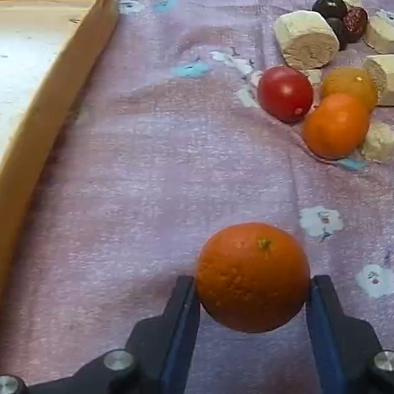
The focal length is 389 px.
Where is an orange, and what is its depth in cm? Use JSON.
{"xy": [253, 276], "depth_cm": 10.4}
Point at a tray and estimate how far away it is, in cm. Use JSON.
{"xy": [16, 104], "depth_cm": 19.4}
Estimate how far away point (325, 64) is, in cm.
25.0
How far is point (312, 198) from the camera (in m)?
0.188
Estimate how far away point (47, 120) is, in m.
0.163
